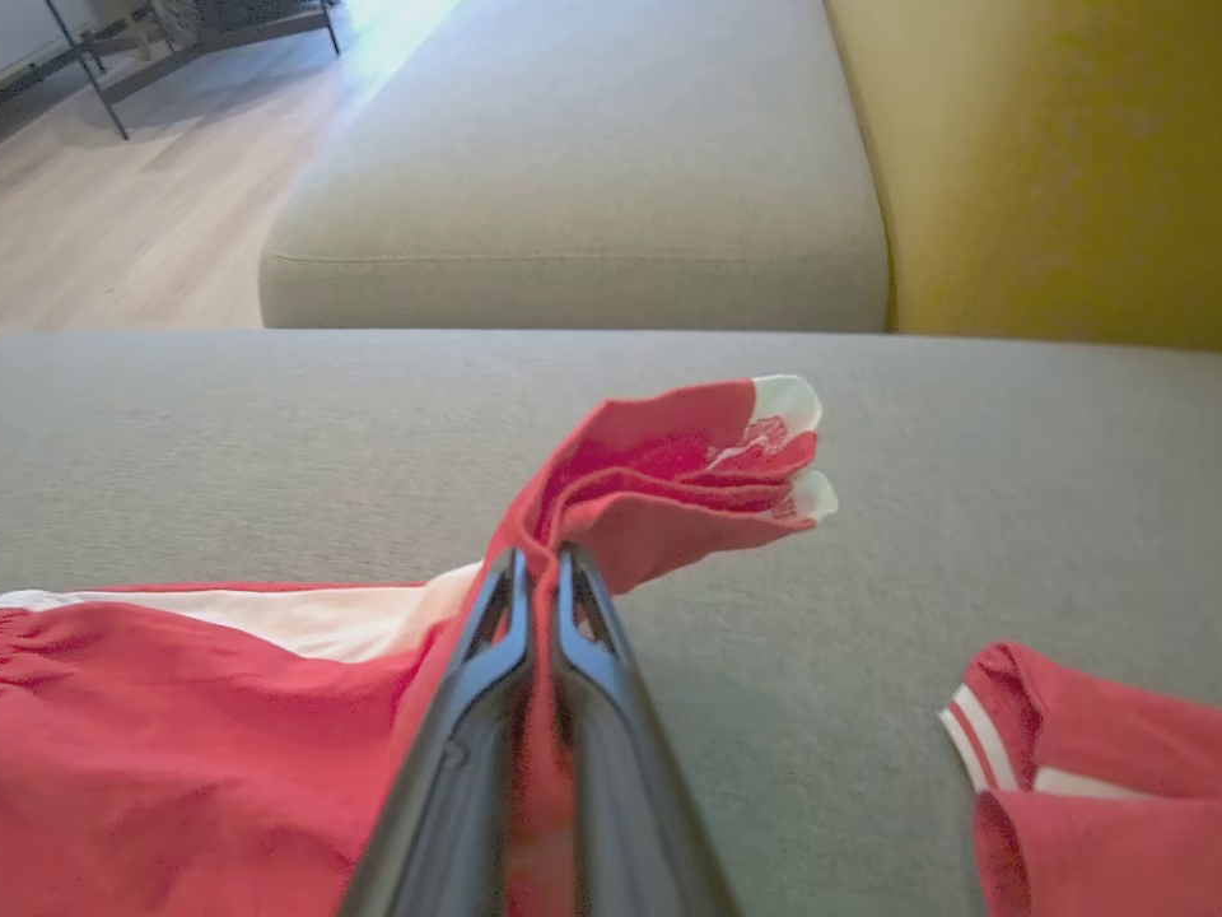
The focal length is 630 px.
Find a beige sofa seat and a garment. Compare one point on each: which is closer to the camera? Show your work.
Beige sofa seat: at (584, 167), depth: about 53.4 cm
Garment: at (164, 725), depth: about 20.0 cm
Depths: 20.0 < 53.4
Answer: garment
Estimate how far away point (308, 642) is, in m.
0.23
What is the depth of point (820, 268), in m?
0.48
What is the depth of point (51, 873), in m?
0.18
